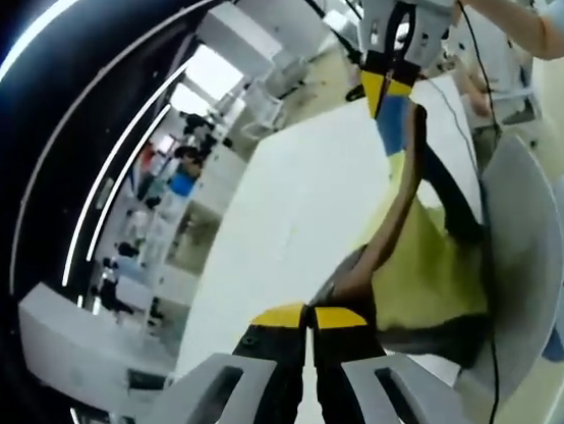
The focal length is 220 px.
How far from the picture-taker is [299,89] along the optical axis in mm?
3795

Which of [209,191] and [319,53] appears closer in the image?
[209,191]

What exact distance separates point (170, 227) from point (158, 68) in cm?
391.1

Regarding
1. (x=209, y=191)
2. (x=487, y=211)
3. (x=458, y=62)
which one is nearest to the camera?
(x=487, y=211)

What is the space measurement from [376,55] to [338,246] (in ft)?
1.609

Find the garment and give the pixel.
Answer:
(419,268)

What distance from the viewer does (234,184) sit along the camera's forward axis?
2.640 metres

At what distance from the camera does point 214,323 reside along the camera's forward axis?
0.830 meters

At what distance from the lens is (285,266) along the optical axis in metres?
0.683

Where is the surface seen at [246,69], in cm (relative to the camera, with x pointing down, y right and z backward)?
(-300.7, -83.0, -386.0)

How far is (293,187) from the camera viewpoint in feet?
2.822

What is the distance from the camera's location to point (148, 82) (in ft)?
11.600

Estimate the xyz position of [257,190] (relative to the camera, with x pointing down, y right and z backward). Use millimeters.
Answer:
(-110, -126, -1081)

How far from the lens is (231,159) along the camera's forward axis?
2.618 metres

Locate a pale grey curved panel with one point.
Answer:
(525, 248)

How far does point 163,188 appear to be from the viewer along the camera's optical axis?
533.1 cm

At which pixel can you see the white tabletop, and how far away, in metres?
(297, 206), 0.780 metres

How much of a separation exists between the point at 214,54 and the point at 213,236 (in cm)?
496.4

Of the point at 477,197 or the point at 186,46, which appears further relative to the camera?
the point at 186,46

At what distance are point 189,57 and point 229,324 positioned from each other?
22.291ft
